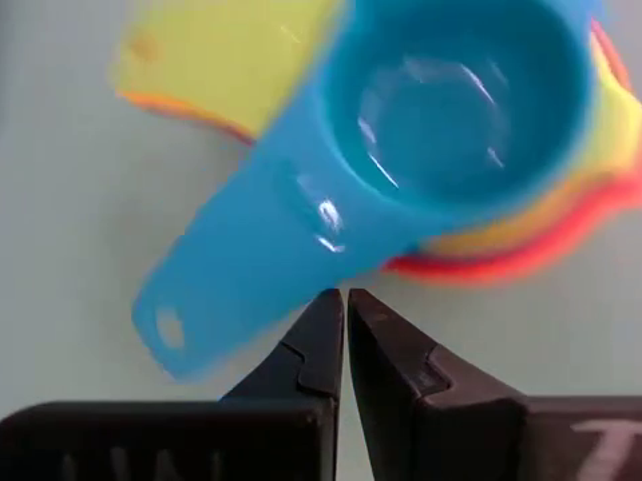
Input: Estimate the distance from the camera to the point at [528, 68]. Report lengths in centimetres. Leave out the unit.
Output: 10.5
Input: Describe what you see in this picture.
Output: A stack of colourful scoops that look like measuring cups lies on a pale grey surface, with the dark jaws of my gripper in front of them.
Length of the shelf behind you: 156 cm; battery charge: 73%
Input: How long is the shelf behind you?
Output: 156 cm
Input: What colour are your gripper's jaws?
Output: The jaws are black.
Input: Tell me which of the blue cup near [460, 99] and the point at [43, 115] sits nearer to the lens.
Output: blue cup near [460, 99]
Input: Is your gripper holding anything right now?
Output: No, its jaws look empty.
